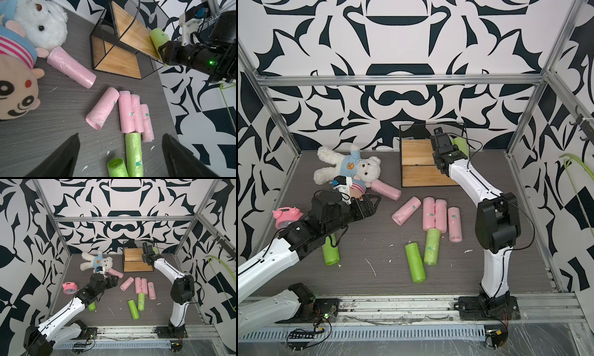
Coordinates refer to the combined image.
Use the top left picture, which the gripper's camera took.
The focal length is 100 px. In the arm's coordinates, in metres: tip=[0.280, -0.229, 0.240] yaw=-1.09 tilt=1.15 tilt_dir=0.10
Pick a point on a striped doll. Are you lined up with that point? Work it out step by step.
Striped doll: pixel (5, 85)
Where the gripper would land if it went straight down: (61, 146)
Error right in the image ≈ -0.120 m
Error up in the image ≈ 0.071 m
Image right, in the arm's axes = (cos(yaw), sin(yaw)) = (cos(-1.09), sin(-1.09)) = (0.462, -0.887)
Image up, in the arm's axes = (-sin(yaw), cos(yaw)) = (0.887, 0.462)
Move = error right · image right + error up · image up = -0.120 · (0.462, -0.887) + 0.071 · (0.887, 0.462) = (0.008, 0.139) m
Target = tip + move = (0.280, -0.229) + (0.008, 0.139) = (0.288, -0.090) m
Length of the move = √(0.008² + 0.139²) = 0.139 m
Lined up (within 0.02 m)? 0.139 ≥ 0.02, so no
